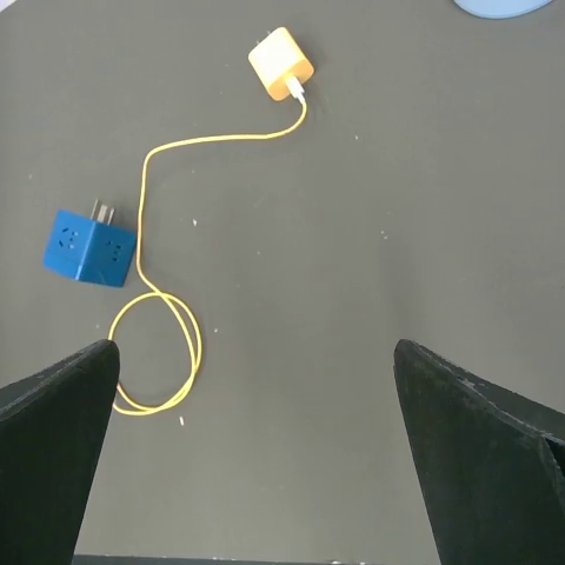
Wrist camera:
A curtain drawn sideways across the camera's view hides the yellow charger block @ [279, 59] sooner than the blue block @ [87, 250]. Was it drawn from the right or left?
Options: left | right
right
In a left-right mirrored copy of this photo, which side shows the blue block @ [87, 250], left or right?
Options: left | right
right
